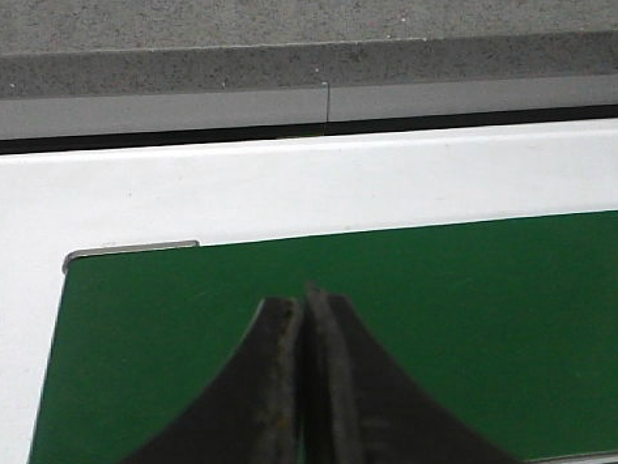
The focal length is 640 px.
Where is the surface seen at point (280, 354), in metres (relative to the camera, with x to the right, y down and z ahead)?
(-0.004, 0.018, 0.098)

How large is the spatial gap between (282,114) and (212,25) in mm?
96

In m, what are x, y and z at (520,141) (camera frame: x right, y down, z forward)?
(0.188, -0.080, 0.569)

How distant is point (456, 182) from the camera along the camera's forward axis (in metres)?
0.532

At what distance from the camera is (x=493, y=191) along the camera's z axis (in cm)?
52.5

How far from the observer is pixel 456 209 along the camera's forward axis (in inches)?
20.11

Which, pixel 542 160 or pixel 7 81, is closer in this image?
pixel 7 81

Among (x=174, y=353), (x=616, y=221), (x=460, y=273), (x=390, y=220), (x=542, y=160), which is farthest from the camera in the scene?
(x=542, y=160)

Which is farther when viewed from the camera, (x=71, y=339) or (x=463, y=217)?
(x=463, y=217)

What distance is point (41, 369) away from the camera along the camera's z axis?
40.8 centimetres

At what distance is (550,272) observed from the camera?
1.234 feet

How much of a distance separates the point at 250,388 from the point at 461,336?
275 millimetres

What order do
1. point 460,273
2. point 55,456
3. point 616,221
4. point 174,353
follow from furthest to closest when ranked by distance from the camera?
1. point 616,221
2. point 460,273
3. point 174,353
4. point 55,456

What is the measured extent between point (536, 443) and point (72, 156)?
430mm

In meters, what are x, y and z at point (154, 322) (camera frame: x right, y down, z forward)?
(-0.084, 0.049, 0.351)

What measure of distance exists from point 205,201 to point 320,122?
0.133m

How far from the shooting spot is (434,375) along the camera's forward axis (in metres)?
0.329

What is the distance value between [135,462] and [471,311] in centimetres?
30.9

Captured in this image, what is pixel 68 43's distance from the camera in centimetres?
49.9

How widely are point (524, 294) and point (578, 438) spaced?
84 mm

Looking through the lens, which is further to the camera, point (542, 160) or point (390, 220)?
point (542, 160)

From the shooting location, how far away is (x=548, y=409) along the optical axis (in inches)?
12.43

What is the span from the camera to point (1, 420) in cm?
38.4
